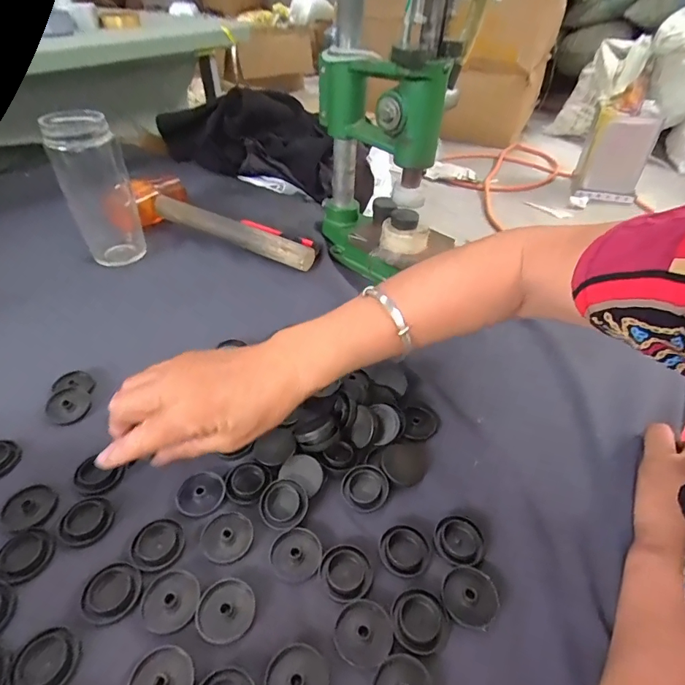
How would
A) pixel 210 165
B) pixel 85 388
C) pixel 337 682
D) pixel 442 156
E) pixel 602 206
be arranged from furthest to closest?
pixel 442 156 > pixel 602 206 > pixel 210 165 > pixel 85 388 > pixel 337 682

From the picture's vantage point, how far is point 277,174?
0.691m

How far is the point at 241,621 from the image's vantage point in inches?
9.70

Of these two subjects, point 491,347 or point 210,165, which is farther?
point 210,165

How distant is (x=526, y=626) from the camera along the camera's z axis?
0.821ft

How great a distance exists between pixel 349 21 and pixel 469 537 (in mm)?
486

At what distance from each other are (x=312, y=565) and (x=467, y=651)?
9.9cm

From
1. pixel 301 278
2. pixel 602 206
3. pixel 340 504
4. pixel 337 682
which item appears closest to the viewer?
pixel 337 682

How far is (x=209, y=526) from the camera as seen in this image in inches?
11.27

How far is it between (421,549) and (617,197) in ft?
7.253

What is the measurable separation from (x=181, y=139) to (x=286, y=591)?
29.63 inches

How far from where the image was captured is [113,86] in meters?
1.010

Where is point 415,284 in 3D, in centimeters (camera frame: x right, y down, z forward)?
(5.2, -4.1, 30.4)

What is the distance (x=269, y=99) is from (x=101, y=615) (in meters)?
0.713

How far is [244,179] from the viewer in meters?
0.720

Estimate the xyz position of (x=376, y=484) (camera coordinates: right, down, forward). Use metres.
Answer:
(0.025, 0.103, 0.310)

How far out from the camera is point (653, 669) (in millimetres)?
202

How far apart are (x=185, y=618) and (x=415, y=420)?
0.208m

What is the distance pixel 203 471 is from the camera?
317 mm

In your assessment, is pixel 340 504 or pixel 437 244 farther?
pixel 437 244

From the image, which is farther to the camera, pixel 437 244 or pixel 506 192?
pixel 506 192

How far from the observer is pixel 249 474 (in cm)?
31.5

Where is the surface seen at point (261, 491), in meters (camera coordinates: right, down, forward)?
(-0.058, 0.106, 0.305)
